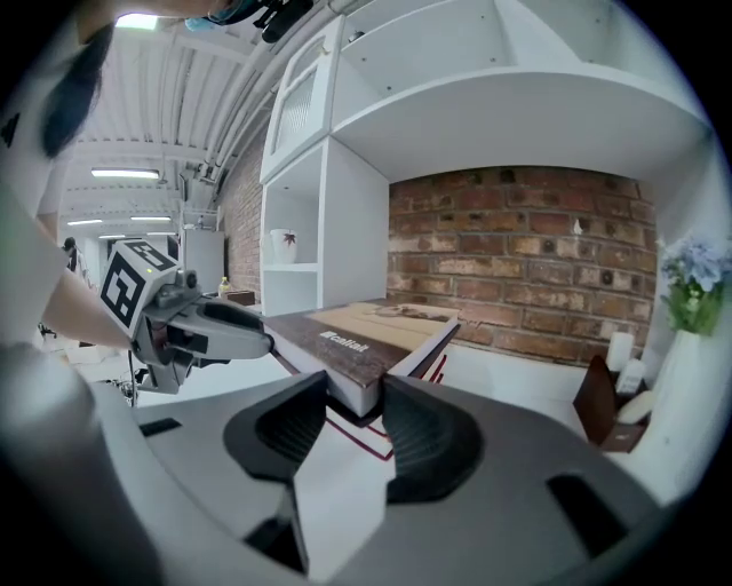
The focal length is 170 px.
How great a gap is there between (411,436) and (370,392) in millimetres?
32

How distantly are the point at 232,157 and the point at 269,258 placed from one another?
2850mm

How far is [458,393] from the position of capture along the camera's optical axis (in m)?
0.07

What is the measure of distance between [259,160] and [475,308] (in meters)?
1.89

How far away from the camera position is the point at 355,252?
0.35 metres

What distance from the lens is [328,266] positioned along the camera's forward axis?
0.966 feet

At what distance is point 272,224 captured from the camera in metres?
0.45

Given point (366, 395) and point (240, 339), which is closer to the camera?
point (366, 395)

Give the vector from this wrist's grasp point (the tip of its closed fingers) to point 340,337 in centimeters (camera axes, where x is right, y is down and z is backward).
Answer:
(-0.8, -1.9, -2.5)

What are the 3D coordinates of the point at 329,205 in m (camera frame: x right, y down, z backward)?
(-0.051, -0.152, -0.278)

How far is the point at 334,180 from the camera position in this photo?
0.28 meters

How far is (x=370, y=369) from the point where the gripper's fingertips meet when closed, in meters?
0.02

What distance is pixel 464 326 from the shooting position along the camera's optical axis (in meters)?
0.42

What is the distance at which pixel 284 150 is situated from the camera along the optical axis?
1.054 feet

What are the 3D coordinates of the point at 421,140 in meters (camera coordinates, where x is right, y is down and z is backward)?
(0.116, -0.287, -0.252)

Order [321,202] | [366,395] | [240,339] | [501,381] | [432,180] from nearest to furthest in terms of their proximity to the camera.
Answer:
1. [366,395]
2. [240,339]
3. [321,202]
4. [501,381]
5. [432,180]

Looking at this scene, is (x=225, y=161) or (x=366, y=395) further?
(x=225, y=161)

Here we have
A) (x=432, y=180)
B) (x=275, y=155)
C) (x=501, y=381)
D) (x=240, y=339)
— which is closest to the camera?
(x=240, y=339)

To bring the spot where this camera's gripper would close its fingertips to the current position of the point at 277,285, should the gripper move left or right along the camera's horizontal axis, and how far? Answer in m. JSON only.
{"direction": "left", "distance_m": 0.238}

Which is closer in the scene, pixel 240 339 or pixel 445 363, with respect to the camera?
pixel 240 339

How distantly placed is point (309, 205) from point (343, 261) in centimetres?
34.9

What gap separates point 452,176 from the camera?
0.39 meters

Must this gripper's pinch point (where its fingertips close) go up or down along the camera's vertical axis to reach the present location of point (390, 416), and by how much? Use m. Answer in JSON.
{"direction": "down", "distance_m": 0.019}

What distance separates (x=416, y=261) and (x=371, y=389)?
0.45 meters

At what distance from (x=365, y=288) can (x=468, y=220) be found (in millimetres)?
323

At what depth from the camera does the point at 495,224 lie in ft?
1.13

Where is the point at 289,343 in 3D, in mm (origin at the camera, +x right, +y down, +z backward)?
(-54, 40, -127)
